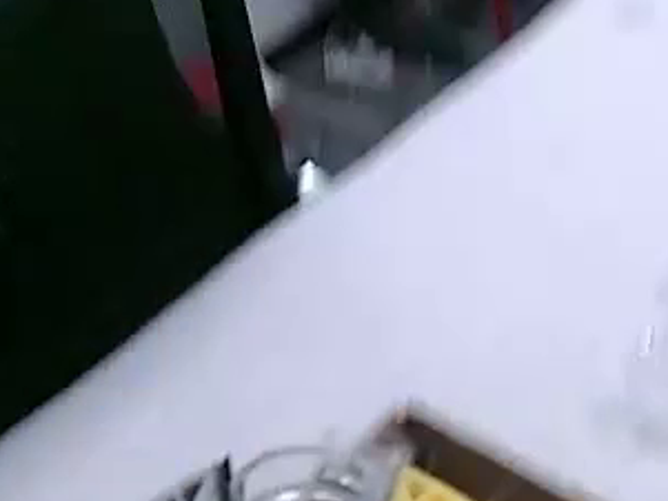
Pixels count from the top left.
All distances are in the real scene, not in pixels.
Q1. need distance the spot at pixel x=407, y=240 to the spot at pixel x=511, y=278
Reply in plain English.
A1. About 0.064 m apart.

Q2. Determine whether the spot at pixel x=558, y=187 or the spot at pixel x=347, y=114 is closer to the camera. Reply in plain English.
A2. Closer: the spot at pixel x=558, y=187

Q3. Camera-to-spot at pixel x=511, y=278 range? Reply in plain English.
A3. I'd say 0.442 m.

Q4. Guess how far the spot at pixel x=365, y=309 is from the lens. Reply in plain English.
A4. Approximately 0.467 m.

